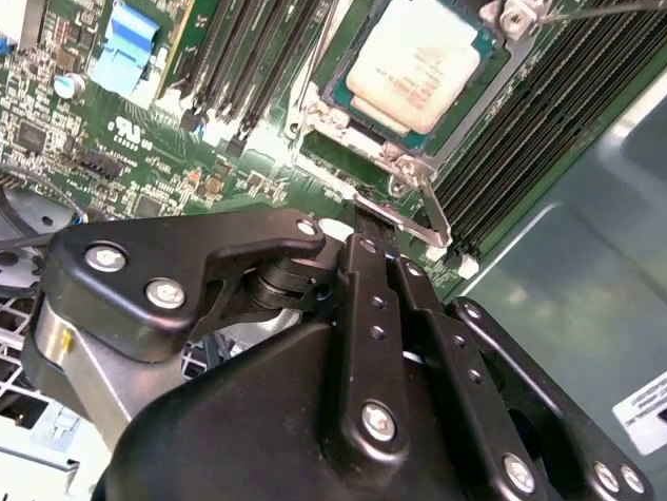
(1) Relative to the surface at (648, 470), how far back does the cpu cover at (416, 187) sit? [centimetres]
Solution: 8.4 cm
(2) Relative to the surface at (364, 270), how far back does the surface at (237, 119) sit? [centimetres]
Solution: 7.2 cm
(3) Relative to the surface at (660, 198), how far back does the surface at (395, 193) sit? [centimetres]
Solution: 5.2 cm
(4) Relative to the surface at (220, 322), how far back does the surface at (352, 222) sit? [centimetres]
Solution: 4.6 cm
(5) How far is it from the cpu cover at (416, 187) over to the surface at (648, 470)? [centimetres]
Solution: 13.4 cm
